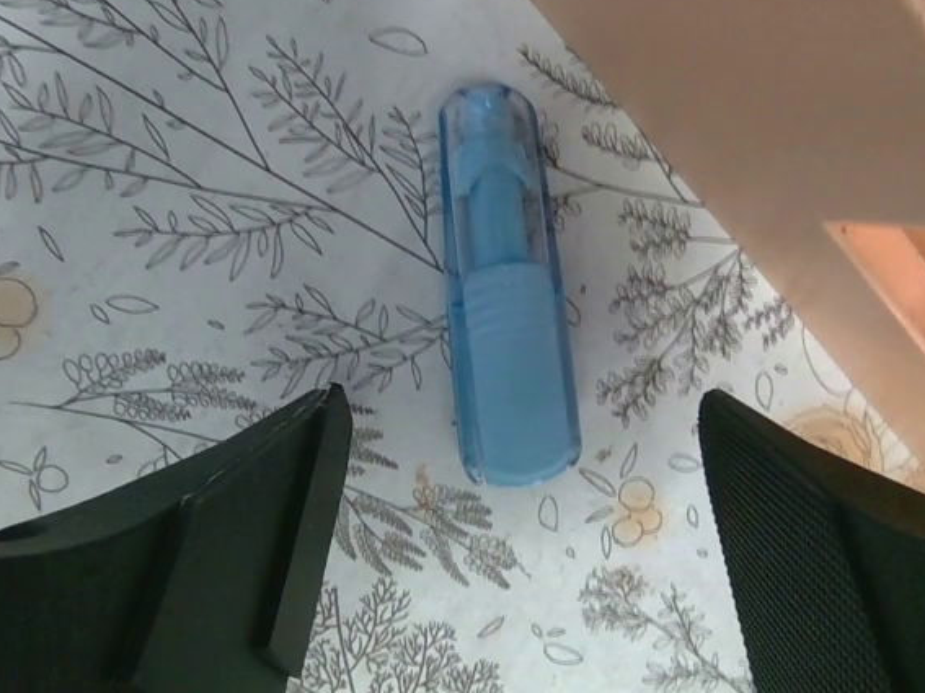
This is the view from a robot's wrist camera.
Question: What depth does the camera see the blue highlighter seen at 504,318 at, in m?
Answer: 0.145 meters

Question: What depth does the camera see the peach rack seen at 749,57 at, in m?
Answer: 0.106 meters

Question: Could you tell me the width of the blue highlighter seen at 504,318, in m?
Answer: 0.024 meters

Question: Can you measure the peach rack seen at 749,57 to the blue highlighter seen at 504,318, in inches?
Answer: 2.7 inches

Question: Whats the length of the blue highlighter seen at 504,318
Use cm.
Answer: 8.5 centimeters

